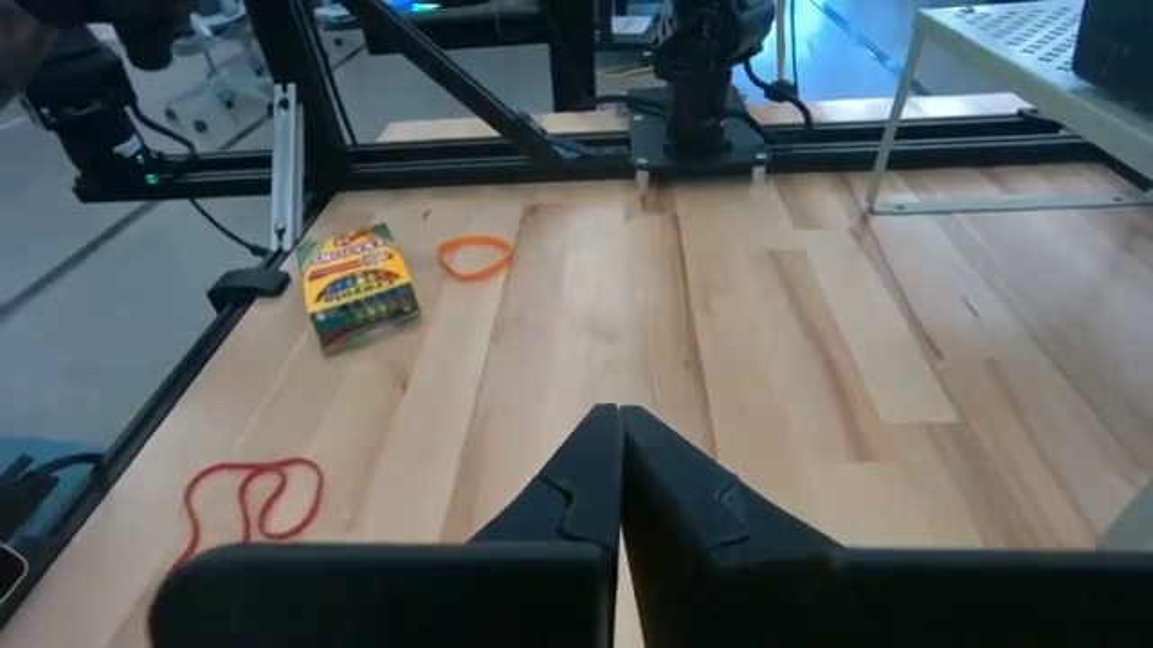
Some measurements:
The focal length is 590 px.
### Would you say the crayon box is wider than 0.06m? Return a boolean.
true

